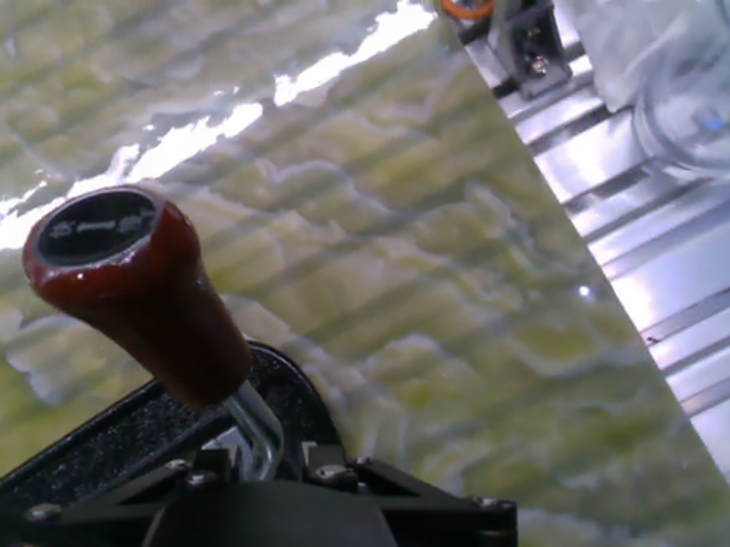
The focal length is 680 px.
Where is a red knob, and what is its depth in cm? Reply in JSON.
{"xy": [111, 256], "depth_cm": 17.9}
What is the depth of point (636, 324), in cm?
36.6
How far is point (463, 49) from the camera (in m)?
0.410
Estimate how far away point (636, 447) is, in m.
0.355
